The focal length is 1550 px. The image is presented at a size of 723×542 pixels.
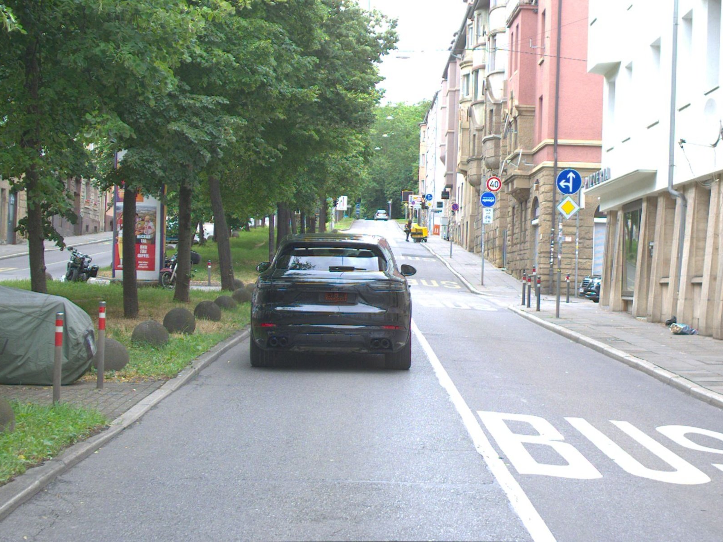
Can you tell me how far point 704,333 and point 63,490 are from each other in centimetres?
2067

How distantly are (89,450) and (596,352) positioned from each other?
15286mm

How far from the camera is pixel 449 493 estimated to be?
957 centimetres

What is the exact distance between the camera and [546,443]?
12.4 meters

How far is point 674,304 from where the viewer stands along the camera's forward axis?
33291 millimetres

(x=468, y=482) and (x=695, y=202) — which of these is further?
(x=695, y=202)

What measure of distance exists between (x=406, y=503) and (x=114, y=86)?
8.74 metres

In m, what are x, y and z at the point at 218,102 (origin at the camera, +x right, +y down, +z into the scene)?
(-2.09, -2.44, 22.63)

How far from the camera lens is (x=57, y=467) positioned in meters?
10.1

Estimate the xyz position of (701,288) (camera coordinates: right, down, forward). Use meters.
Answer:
(6.64, 0.34, 30.11)

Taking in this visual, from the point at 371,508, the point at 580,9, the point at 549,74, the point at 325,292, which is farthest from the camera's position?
the point at 549,74

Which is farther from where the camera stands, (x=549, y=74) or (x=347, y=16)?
(x=549, y=74)

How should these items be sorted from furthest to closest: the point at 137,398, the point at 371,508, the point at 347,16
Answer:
the point at 347,16, the point at 137,398, the point at 371,508

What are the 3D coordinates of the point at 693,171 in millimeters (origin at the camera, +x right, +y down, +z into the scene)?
(6639, -1977, 30820)

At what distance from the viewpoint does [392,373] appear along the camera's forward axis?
60.7ft

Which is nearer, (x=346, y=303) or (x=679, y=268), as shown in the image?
(x=346, y=303)

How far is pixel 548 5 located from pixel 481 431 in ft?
162

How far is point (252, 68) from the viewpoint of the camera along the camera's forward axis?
2415cm

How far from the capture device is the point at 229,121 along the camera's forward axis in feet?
74.8

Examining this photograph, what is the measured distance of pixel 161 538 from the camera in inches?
319

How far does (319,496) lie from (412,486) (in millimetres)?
682

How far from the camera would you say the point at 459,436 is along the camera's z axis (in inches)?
499

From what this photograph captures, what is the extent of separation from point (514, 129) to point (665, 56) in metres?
40.8
